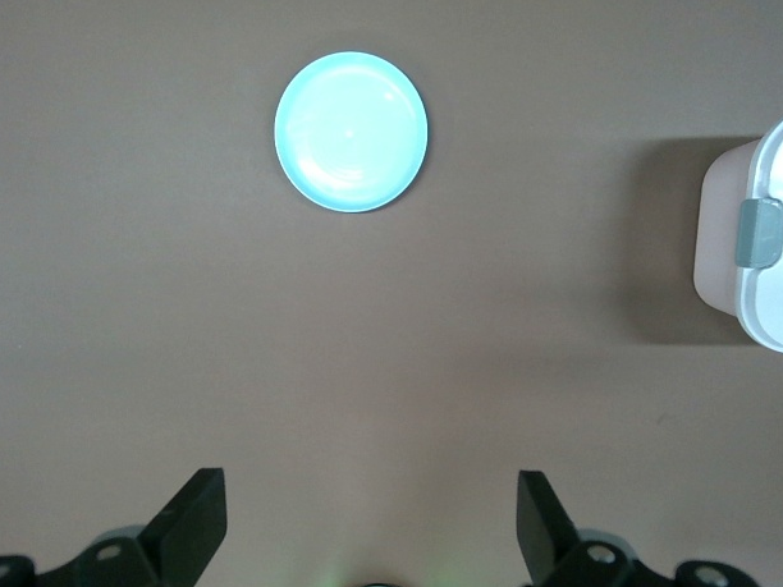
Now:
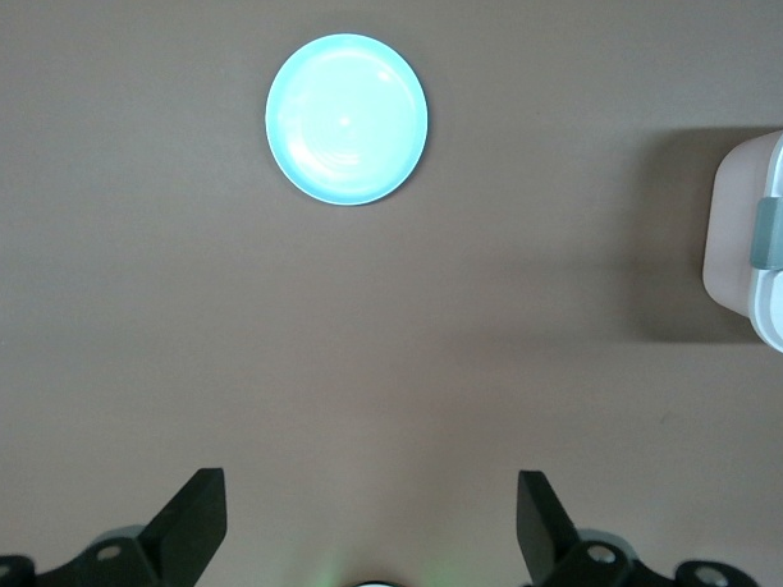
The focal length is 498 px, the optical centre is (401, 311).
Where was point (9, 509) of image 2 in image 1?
[19, 512]
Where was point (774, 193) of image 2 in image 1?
[755, 195]
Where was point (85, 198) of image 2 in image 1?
[101, 207]
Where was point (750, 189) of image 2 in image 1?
[734, 194]
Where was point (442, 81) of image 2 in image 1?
[441, 95]
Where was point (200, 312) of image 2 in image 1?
[209, 316]
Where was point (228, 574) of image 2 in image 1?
[233, 577]
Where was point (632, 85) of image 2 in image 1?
[621, 97]
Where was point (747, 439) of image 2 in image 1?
[743, 439]
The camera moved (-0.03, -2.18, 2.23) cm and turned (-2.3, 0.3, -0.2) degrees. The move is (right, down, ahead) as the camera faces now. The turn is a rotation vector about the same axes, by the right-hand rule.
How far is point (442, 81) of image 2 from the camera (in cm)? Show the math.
Same point in image 1: (441, 95)
Lens distortion: small
Corrected for the turn = (441, 95) rotated by (2.3, -0.3, 0.2) degrees = (440, 71)
Parallax in y = 71 - 81 = -10 px
Pixels from centre = 71 - 311 = -240 px
Depth = (focal length · move down - pixels from centre · move ahead) / parallax = (498 · (-2.18) - (-240) · 2.23) / (-10) = (-1085.64 - (-535.2)) / (-10) = -550.44 / (-10) = 55.0 cm
